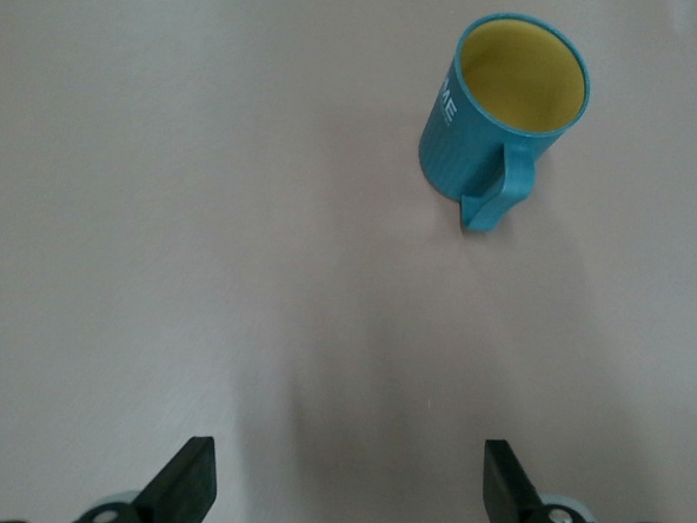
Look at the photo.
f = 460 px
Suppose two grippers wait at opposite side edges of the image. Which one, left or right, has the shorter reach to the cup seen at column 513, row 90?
Right.
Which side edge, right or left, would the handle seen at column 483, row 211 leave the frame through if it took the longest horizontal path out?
Left.
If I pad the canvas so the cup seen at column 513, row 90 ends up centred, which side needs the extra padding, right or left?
Right.
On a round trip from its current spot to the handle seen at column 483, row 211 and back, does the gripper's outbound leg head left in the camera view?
No.
